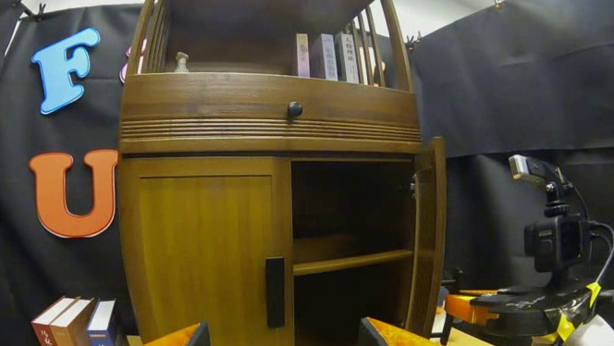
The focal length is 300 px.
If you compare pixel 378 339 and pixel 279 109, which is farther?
pixel 279 109

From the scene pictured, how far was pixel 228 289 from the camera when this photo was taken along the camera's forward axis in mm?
415

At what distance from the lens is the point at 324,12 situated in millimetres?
731

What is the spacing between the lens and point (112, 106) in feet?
2.478

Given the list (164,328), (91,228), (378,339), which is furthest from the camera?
(91,228)

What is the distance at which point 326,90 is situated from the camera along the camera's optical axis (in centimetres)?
49.9

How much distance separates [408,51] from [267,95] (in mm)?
1232

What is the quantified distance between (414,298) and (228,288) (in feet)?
1.173

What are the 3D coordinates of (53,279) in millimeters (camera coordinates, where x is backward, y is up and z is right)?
(-615, -363, -798)

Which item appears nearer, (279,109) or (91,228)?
(279,109)

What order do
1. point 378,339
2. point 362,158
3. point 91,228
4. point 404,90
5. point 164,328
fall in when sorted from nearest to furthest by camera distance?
1. point 378,339
2. point 164,328
3. point 362,158
4. point 404,90
5. point 91,228

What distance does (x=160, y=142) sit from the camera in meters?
0.392

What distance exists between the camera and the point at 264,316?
0.430 meters

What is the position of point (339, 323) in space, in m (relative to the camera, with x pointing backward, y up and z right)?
(-0.706, -0.460, 0.096)

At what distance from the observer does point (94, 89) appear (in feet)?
2.398

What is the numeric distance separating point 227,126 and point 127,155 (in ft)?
0.529

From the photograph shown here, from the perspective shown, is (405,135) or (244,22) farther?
(244,22)

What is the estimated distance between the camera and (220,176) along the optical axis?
1.394 ft

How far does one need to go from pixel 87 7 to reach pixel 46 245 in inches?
38.28

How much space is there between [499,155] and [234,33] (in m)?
1.095

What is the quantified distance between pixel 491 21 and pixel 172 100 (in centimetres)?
121.0

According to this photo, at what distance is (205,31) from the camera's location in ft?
2.494

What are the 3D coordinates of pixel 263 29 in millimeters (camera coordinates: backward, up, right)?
(-801, 502, -125)
